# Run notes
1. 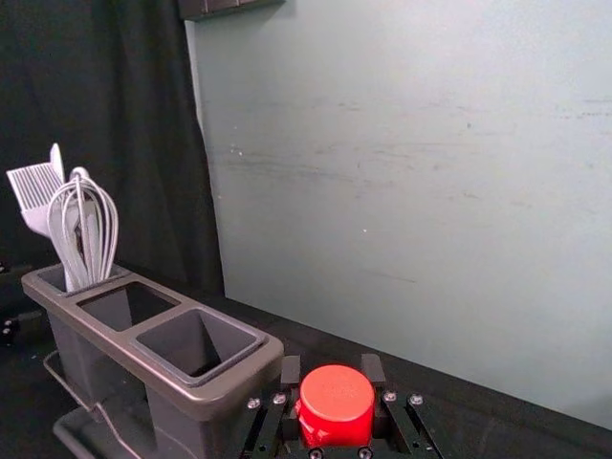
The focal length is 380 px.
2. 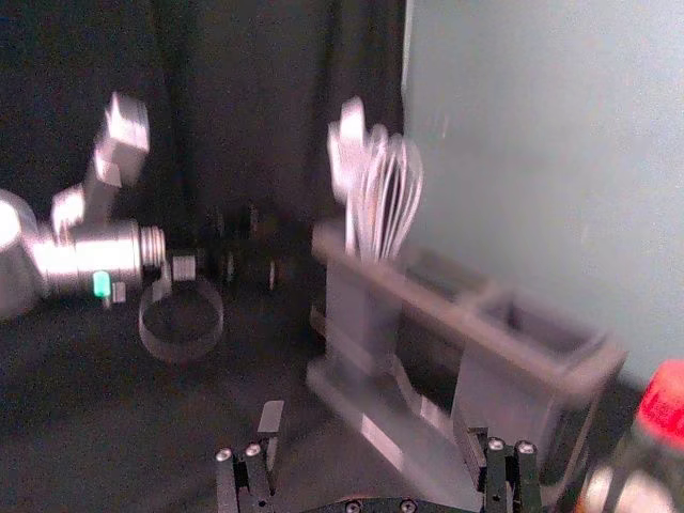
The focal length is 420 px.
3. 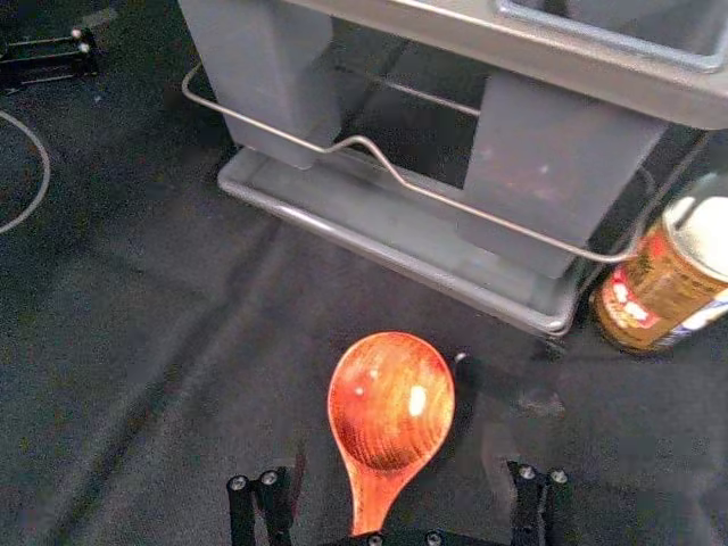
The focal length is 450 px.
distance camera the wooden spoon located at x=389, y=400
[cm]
22.2 centimetres

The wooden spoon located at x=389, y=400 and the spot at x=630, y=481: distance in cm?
12.8 centimetres

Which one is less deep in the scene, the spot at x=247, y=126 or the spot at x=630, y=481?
the spot at x=630, y=481

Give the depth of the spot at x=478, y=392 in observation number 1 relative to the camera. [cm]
38.9 centimetres

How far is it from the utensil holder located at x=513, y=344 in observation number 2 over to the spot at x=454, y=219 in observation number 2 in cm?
71.9 centimetres

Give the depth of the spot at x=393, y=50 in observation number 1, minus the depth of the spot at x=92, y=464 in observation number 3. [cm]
37.9 centimetres

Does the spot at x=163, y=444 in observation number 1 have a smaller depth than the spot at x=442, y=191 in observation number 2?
yes

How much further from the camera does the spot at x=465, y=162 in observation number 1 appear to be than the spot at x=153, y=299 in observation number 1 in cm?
34.1 centimetres

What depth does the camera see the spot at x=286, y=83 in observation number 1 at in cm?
75.1 centimetres

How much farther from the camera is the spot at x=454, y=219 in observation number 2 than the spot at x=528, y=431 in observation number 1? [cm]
58.3 centimetres

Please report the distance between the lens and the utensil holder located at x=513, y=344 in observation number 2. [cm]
23.4 centimetres

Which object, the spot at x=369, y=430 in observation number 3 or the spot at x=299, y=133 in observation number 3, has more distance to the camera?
the spot at x=299, y=133 in observation number 3

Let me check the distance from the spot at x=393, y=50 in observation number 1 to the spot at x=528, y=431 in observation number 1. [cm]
56.1 centimetres

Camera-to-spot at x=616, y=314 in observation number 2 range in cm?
72.6 centimetres

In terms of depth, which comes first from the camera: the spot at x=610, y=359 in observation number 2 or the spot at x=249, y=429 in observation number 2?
the spot at x=610, y=359 in observation number 2

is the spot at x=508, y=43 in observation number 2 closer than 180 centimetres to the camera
yes

